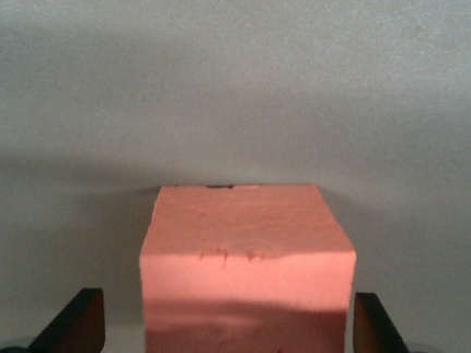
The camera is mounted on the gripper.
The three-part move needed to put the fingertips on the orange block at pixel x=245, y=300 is 0.8 cm to the right, 2.7 cm up and 4.7 cm back.
